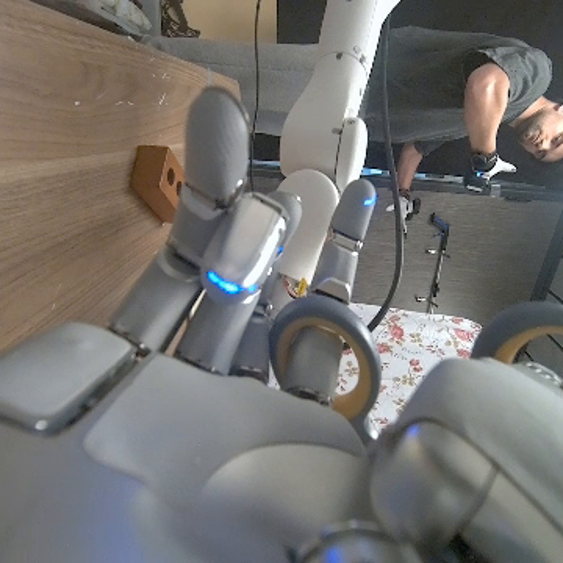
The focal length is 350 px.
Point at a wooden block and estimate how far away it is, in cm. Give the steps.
Position in the image: (160, 179)
Opposite edges: (150, 211), (160, 146)
Size in the image = √((160 - 150)² + (211 - 146)²) = 66 px
True size ≈ 8.0 cm
Distance = focal length · true size / size in the image = 350 · 8.0 / 66 = 42.4 cm
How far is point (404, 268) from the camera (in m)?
2.126
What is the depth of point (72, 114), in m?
0.325
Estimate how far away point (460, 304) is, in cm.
217.5
